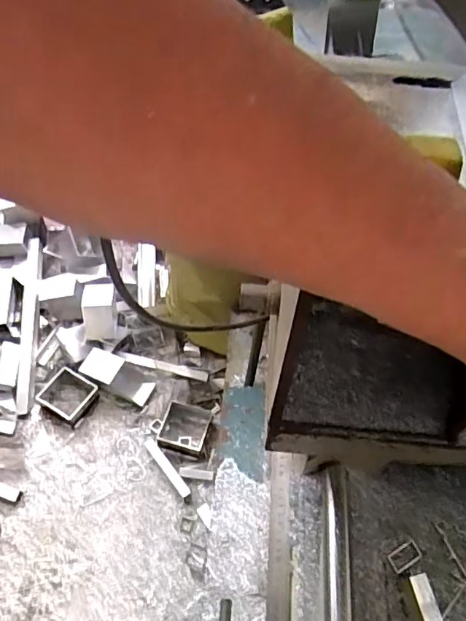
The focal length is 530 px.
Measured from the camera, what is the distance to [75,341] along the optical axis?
1312 mm

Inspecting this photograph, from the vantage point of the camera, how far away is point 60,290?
1.39 m

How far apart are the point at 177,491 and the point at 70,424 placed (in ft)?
0.98

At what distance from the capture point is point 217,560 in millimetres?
796

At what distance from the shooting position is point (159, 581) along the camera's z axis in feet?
3.42

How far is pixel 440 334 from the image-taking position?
7.24 inches

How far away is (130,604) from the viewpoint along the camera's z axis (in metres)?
1.01

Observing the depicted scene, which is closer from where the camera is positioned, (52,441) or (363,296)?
(363,296)

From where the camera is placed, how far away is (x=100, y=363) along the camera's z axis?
1253 millimetres

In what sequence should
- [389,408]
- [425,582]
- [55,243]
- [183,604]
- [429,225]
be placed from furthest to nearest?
[55,243], [183,604], [425,582], [389,408], [429,225]

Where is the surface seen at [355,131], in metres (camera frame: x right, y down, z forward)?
(0.036, -0.052, 0.159)

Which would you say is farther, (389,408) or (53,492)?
(53,492)

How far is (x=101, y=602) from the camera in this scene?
1014 millimetres

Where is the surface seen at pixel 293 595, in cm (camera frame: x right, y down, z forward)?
(6.5, 30.6, 55.1)

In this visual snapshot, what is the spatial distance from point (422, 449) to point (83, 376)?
90.1 centimetres

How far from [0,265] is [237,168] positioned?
139.4cm

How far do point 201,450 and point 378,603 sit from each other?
26.34 inches

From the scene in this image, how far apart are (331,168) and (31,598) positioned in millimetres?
1134

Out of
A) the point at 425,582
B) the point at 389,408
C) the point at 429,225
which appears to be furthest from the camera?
the point at 425,582

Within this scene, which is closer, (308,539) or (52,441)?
(308,539)

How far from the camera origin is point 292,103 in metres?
0.15

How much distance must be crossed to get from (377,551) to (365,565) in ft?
0.07

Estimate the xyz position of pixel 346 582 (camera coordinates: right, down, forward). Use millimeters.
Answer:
(113, 271, 514)
